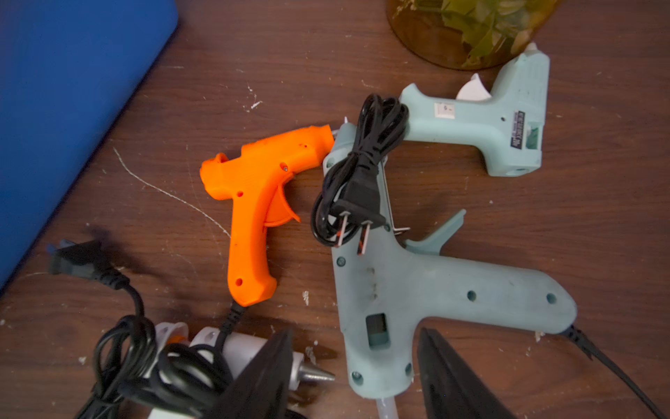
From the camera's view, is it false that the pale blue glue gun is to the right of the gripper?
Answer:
no
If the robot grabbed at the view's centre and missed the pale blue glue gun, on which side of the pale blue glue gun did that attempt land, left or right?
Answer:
left
